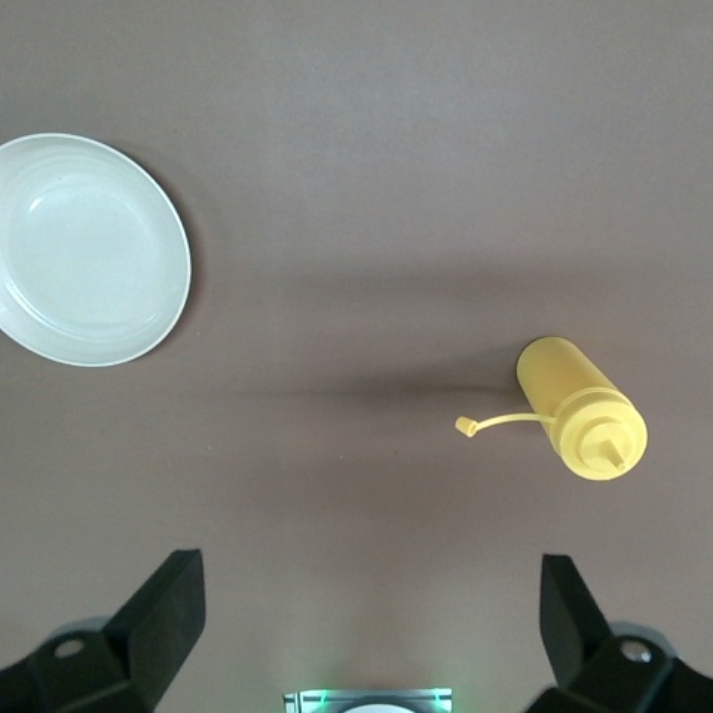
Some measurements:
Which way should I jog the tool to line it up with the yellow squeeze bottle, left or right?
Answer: Right.
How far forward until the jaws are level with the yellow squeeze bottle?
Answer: 22 centimetres.
